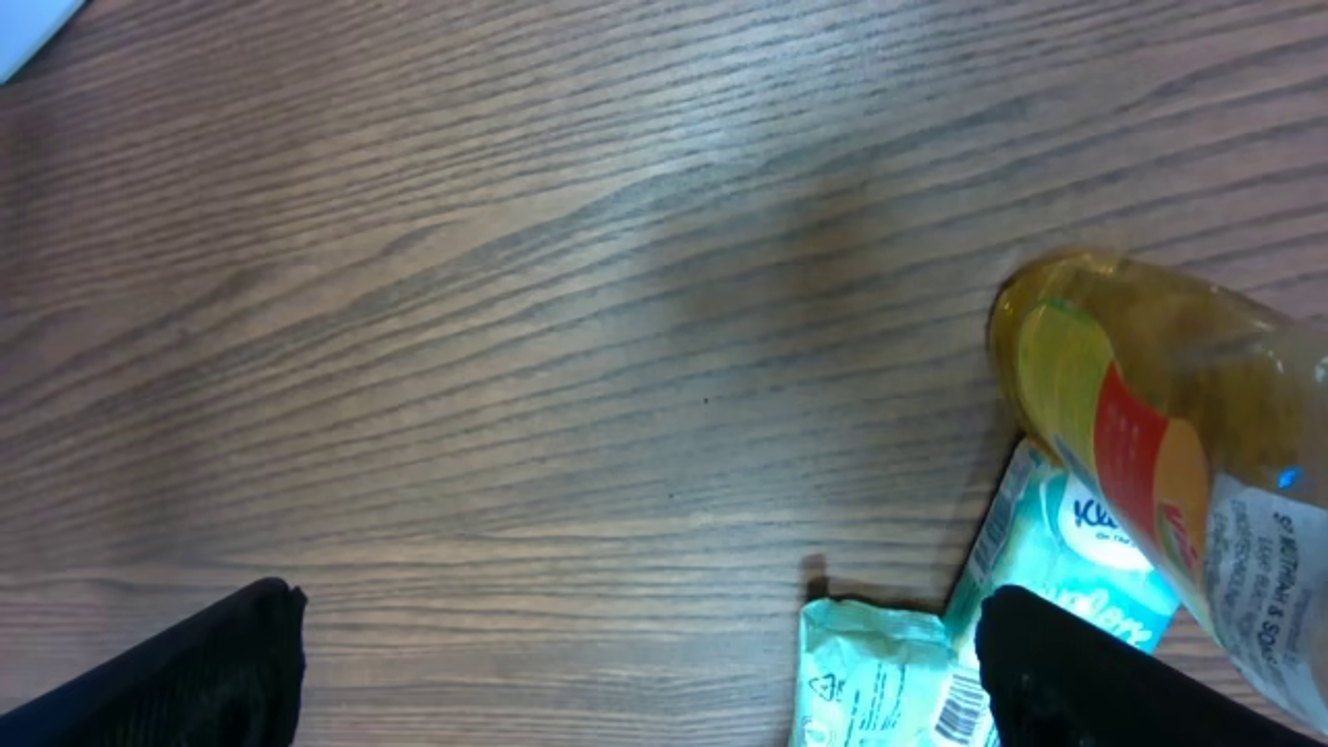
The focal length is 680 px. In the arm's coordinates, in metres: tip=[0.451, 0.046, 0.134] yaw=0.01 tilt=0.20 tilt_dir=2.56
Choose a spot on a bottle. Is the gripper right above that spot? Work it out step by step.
Bottle: at (1165, 380)
Spot straight below the gripper: (730, 349)
Error right in the image ≈ 0.082 m
Error up in the image ≈ 0.026 m, ignoring height (the point only appears below the landing spot because of the viewpoint)
Image right, in the arm's axes = (cos(yaw), sin(yaw)) = (cos(0.01), sin(0.01)) = (1.000, 0.010)
Image up, in the arm's axes = (-sin(yaw), cos(yaw)) = (-0.010, 1.000)
Move = error right × image right + error up × image up = 0.082 × (1.000, 0.010) + 0.026 × (-0.010, 1.000) = (0.082, 0.027) m
Target = tip + move = (0.451, 0.046) + (0.082, 0.027) = (0.533, 0.073) m
Distance to move = √(0.082² + 0.027²) = 0.086 m
Lined up (within 0.02 m)? 0.086 ≥ 0.02, so no
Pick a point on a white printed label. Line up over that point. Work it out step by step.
White printed label: at (1266, 559)
Spot straight below the gripper: (730, 349)
Error right in the image ≈ 0.080 m
Error up in the image ≈ 0.012 m, ignoring height (the point only appears below the landing spot because of the viewpoint)
Image right, in the arm's axes = (cos(yaw), sin(yaw)) = (cos(0.01), sin(0.01)) = (1.000, 0.010)
Image up, in the arm's axes = (-sin(yaw), cos(yaw)) = (-0.010, 1.000)
Move = error right × image right + error up × image up = 0.080 × (1.000, 0.010) + 0.012 × (-0.010, 1.000) = (0.080, 0.013) m
Target = tip + move = (0.451, 0.046) + (0.080, 0.013) = (0.531, 0.059) m
Distance to move = √(0.080² + 0.013²) = 0.081 m
Lined up already (within 0.02 m)? 0.081 ≥ 0.02, so no
